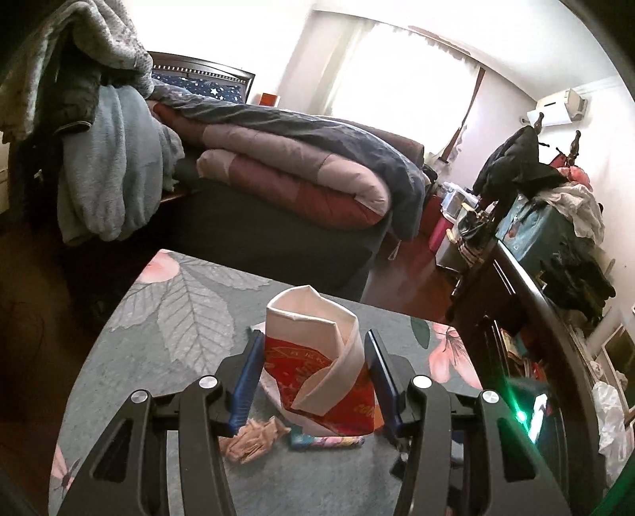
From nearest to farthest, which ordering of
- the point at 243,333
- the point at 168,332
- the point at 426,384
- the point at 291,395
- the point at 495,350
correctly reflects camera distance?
the point at 426,384, the point at 291,395, the point at 168,332, the point at 243,333, the point at 495,350

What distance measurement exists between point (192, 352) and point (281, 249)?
0.427 metres

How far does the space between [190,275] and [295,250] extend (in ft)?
1.096

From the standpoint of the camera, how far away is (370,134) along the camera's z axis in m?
0.529

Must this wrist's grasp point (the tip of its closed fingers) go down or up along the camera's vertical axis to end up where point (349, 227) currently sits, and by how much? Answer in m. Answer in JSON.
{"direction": "up", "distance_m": 0.140}

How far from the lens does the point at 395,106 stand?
2.319 meters

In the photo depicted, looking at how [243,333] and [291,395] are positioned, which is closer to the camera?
[291,395]

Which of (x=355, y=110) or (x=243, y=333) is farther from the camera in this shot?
(x=355, y=110)

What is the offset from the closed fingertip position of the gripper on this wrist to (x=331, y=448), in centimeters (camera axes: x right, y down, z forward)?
(1.8, 14.0, 6.6)

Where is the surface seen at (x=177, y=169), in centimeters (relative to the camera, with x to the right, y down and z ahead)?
(-41.8, -31.8, 61.3)

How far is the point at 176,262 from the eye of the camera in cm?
32.0

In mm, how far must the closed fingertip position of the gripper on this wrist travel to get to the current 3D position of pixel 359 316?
255

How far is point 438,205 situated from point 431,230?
12.40 inches

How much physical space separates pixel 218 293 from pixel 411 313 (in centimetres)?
133.9

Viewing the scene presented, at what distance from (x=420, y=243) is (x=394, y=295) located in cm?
123.1

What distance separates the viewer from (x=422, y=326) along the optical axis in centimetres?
40.9

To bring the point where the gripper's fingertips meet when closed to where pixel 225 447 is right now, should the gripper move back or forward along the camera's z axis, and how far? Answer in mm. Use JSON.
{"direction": "forward", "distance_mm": 23}

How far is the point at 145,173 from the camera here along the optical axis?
428mm

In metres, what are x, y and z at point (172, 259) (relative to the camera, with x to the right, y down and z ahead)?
(-0.212, -0.021, 0.322)

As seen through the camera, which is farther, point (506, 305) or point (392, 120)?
point (392, 120)

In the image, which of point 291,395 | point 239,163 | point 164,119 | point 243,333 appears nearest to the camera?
point 291,395

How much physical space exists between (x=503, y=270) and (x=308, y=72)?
3179 mm

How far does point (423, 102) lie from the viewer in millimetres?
2165

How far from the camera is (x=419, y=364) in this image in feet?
1.083

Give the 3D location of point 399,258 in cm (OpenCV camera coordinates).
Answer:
(71.0, -12.4, 193.7)

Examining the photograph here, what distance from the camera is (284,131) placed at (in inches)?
21.40

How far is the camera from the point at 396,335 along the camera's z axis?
0.366 meters
